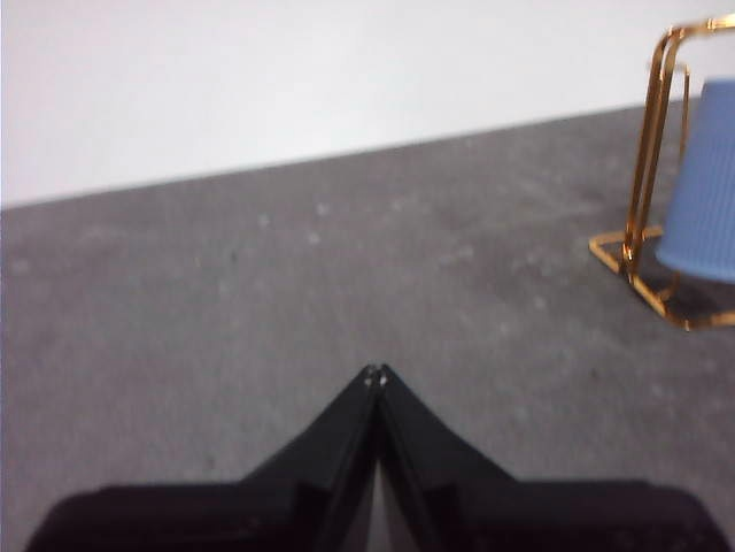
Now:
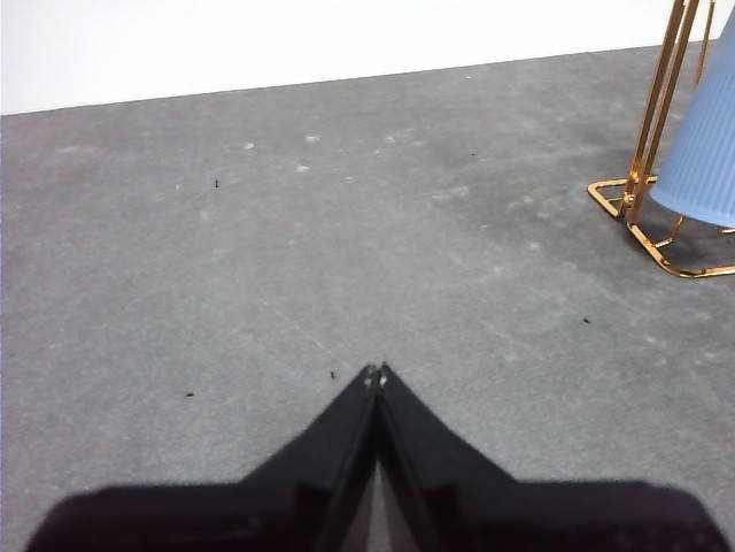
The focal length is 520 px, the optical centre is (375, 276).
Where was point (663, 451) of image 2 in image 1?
hidden
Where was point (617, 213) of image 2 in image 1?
[618, 268]
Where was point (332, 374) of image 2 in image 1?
hidden
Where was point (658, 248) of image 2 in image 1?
[660, 301]
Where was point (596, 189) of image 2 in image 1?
[597, 245]
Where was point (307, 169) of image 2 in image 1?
[318, 239]
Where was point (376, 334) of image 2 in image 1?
hidden
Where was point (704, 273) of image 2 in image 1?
[707, 323]
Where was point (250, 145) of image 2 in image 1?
[265, 219]
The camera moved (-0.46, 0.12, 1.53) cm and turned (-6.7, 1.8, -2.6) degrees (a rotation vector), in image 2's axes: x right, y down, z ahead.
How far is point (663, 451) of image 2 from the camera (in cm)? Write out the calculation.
In image 1: hidden, so can't triangulate
Depth by eye ~ 23.0 cm
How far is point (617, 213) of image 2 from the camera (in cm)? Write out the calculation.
In image 1: (618, 268)
Lens distortion: small
Without the rotation = (618, 268) rotated by (6.7, -1.8, 2.6) degrees = (602, 218)
Shift in x = 602 - 617 = -15 px
Pixels from centre = 602 - 375 = 227 px
Depth = (focal length * move right - pixels from centre * move ahead) / shift = (520 * (-0.46) - 227 * 1.53) / (-15) = (-239.2 - 347.31) / (-15) = -586.51 / (-15) = 39.1 cm
